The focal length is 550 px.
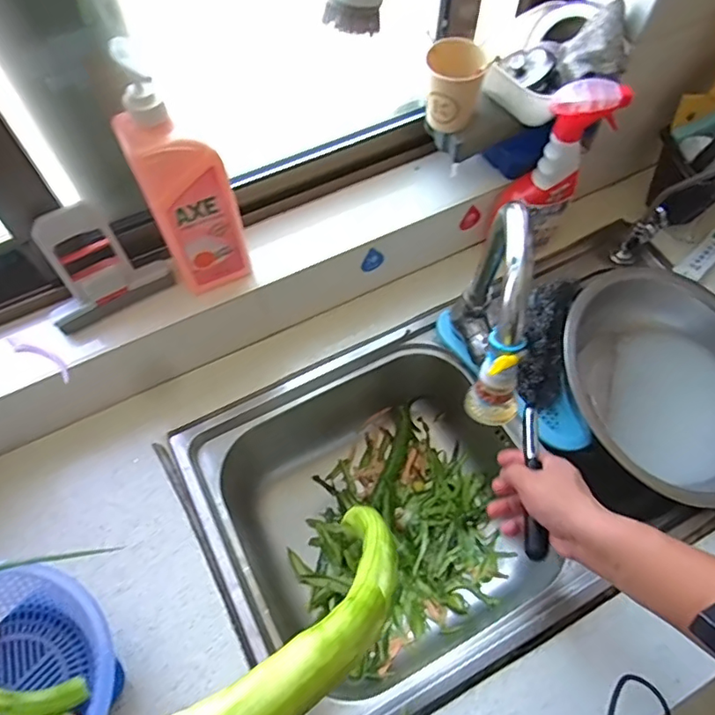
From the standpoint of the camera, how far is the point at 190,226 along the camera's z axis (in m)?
0.581

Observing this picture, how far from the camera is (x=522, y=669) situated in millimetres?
590

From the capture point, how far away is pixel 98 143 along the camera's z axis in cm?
59.3

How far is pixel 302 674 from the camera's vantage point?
24.2cm

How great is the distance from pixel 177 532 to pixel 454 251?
539 mm

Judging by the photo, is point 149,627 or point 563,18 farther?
point 563,18

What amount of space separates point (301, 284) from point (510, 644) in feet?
1.883

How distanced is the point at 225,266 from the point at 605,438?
1.593 feet

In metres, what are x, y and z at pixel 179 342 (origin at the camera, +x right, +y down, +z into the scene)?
(-0.278, -0.023, 0.861)

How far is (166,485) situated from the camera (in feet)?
2.191

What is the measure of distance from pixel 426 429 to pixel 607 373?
28.2cm

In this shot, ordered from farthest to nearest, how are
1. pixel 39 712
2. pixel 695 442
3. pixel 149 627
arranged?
1. pixel 695 442
2. pixel 149 627
3. pixel 39 712

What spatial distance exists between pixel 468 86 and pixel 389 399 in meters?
0.469

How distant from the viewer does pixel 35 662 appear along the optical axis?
53.7 cm

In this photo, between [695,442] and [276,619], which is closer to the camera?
[276,619]

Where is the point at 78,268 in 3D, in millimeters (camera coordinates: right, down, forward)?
(-311, -100, 615)

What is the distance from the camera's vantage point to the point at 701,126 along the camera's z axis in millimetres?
763

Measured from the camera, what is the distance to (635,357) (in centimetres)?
81.2

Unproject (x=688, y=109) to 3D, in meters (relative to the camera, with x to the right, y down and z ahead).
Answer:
(0.463, -0.347, 0.772)

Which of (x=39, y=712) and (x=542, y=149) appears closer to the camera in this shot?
(x=39, y=712)

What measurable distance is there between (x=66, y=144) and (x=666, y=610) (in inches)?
28.37

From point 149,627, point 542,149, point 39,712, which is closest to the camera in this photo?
point 39,712

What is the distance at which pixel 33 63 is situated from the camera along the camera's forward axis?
51.9 centimetres
